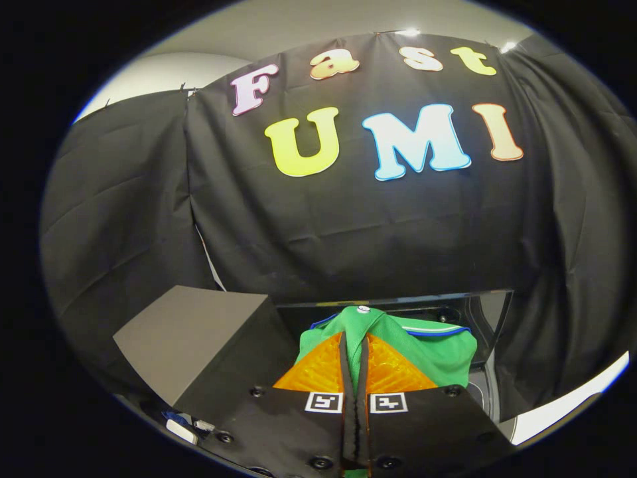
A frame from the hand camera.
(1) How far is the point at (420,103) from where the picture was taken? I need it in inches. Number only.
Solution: 22.8
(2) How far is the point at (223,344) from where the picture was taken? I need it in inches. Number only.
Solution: 9.7
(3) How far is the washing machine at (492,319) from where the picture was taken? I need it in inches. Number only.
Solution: 9.1
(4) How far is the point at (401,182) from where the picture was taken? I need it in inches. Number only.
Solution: 27.8
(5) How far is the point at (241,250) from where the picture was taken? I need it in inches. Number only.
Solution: 38.2
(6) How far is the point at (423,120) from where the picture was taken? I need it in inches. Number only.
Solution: 23.6
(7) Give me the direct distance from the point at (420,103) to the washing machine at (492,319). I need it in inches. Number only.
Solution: 32.8
